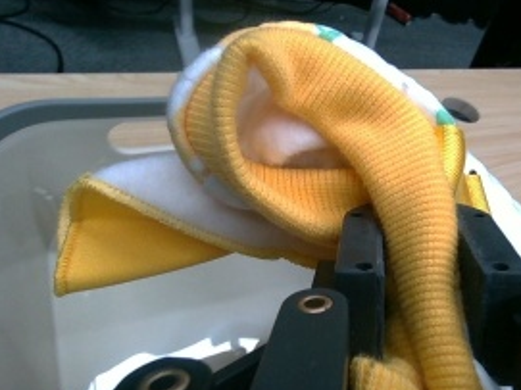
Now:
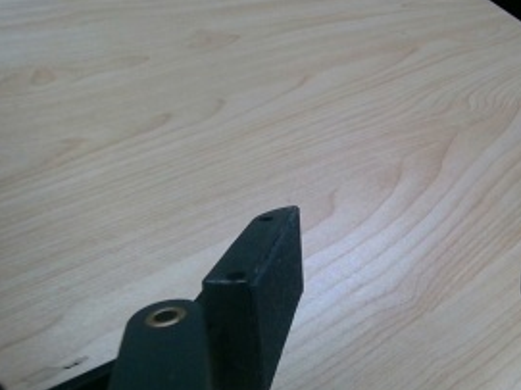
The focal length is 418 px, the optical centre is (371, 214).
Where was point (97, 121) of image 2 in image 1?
hidden
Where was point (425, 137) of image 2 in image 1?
out of view
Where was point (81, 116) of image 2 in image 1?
hidden
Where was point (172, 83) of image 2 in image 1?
hidden
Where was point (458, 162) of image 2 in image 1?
out of view
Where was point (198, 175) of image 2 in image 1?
hidden
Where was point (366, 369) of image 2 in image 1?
out of view
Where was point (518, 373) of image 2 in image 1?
out of view
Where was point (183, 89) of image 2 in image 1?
hidden
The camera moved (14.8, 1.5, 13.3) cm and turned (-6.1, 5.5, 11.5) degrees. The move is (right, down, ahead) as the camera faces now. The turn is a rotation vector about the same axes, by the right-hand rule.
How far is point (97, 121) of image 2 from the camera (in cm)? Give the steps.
Match in image 1: hidden, so can't triangulate
Estimated depth ~ 22.4 cm
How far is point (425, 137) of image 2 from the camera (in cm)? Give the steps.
Match in image 1: out of view, so can't triangulate
Estimated depth ~ 28.0 cm
